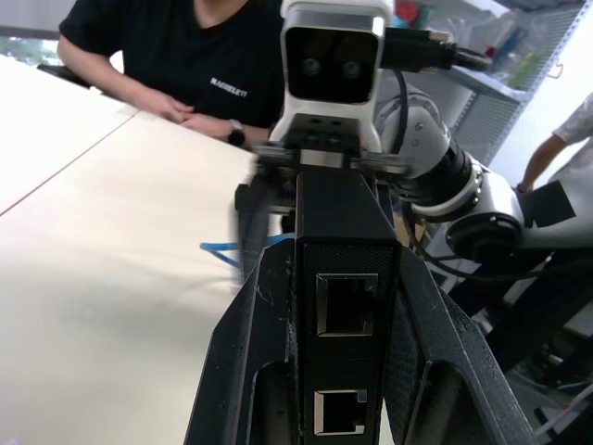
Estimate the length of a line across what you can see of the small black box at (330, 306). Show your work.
Actual size ≈ 1.9 cm
Opposite edges: (298, 305), (390, 308)
Size in the image = √((390 - 298)² + (308 - 305)²) = 92 px
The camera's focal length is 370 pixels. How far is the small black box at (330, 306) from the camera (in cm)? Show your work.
Depth = focal length × actual size / size in the image = 370 × 1.9 / 92 = 7.6 cm
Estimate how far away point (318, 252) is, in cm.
7.1
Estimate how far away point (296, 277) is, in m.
0.073
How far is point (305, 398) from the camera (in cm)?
8.0
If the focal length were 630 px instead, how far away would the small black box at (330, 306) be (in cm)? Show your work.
Depth = focal length × actual size / size in the image = 630 × 1.9 / 92 = 13.0 cm
